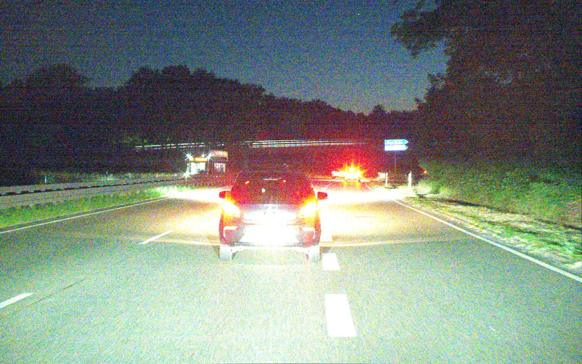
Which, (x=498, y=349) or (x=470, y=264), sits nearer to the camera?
(x=498, y=349)

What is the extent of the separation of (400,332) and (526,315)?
1.77m

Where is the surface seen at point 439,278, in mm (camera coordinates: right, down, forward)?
(2113, 1398, 14558)

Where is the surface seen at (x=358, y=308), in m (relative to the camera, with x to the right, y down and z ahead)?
(0.77, 1.43, 11.55)

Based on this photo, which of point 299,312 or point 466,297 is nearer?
point 299,312

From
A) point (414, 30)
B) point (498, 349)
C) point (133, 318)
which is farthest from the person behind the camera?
point (414, 30)

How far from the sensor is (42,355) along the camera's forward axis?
853 cm

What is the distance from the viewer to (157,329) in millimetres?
9861

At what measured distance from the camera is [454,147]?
54895 mm

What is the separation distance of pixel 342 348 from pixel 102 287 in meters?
5.22

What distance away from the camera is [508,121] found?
35392 millimetres

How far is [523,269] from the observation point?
15868 mm

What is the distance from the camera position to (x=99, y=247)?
1938 centimetres

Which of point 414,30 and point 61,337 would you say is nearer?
point 61,337

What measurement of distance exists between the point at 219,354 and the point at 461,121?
178ft

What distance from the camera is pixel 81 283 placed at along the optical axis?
13.6m

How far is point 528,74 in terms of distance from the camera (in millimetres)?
38604

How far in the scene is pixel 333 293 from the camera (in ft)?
42.4

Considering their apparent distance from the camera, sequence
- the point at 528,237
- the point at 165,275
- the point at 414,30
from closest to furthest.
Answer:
the point at 165,275 → the point at 528,237 → the point at 414,30

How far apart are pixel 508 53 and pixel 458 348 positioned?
3031 centimetres

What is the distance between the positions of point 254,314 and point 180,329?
1.24 meters

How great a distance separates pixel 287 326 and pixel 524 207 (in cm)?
2356

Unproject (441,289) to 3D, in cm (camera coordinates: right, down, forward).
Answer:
(196, 142, 1331)
